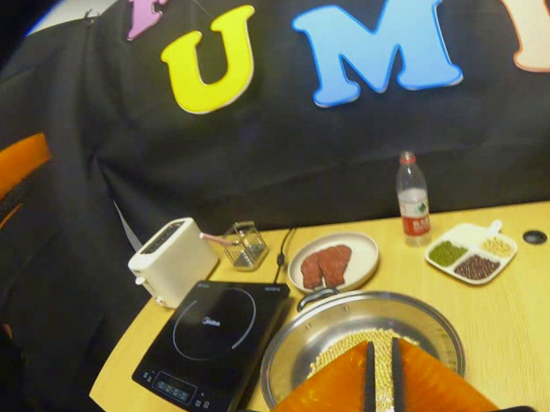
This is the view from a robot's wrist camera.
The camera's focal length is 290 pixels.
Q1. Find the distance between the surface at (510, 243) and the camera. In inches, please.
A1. 15.8 inches

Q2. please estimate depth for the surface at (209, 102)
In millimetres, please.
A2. 715 millimetres

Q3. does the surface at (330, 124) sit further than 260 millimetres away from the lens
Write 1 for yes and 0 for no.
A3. 1

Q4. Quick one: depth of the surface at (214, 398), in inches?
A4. 12.8 inches

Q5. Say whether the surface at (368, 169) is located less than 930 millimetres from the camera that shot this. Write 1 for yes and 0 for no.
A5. 1

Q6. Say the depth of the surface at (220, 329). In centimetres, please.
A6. 46.3 centimetres

